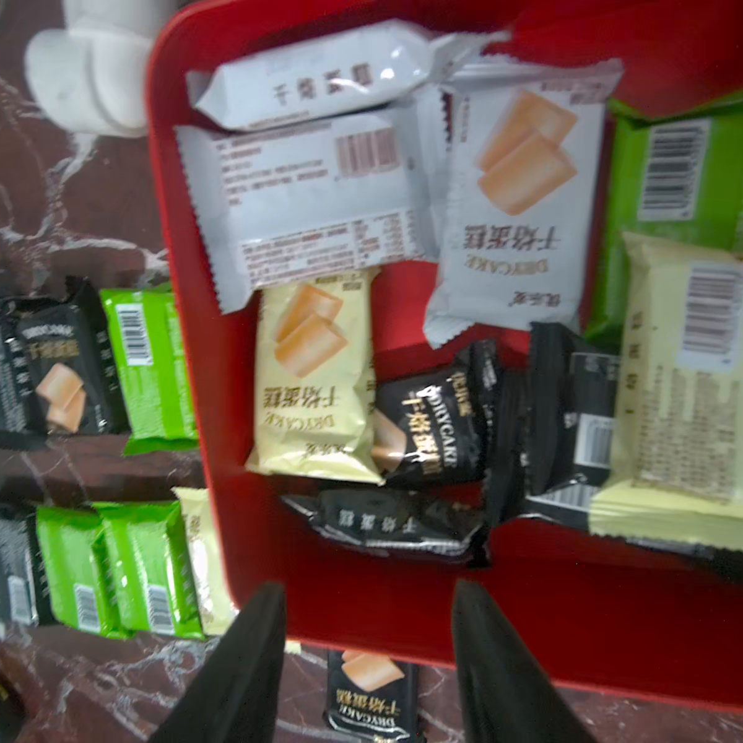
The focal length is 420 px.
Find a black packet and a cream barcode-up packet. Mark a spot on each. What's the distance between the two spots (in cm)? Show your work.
Black packet: at (374, 713), depth: about 20.4 cm
Cream barcode-up packet: at (725, 329), depth: about 10.9 cm
Offset in the image plane: about 19.0 cm
Depth offset = 20.4 - 10.9 = 9.5 cm
Total distance = sqrt(offset in the image plane^2 + depth offset^2) = sqrt(19.0^2 + 9.5^2) = 21.2 cm
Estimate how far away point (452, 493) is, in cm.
16.8
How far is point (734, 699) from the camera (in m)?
0.11
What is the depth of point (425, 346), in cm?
16.7
